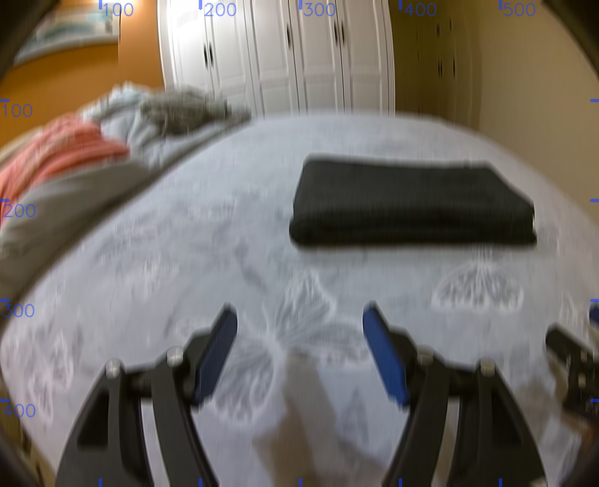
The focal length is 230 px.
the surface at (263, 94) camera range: 72.0 in
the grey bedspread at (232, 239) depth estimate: 10.0 in
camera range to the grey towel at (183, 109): 35.5 in
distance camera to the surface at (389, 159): 17.2 in
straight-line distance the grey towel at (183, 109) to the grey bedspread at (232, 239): 42.8 in
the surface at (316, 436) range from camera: 3.9 in
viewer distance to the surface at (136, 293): 7.7 in
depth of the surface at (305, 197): 9.8 in
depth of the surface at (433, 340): 5.3 in
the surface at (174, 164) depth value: 25.2 in
